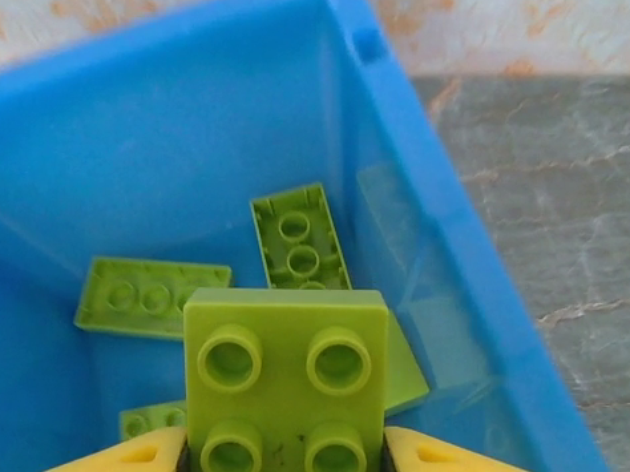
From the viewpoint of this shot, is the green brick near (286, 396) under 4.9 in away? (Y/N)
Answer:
Y.
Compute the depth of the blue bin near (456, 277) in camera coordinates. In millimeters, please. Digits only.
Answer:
114
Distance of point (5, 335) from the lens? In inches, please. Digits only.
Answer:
6.6
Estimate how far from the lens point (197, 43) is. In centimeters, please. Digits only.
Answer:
15.0
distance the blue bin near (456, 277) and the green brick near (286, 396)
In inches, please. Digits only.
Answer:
2.0
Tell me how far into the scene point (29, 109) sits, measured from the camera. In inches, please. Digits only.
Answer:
5.9
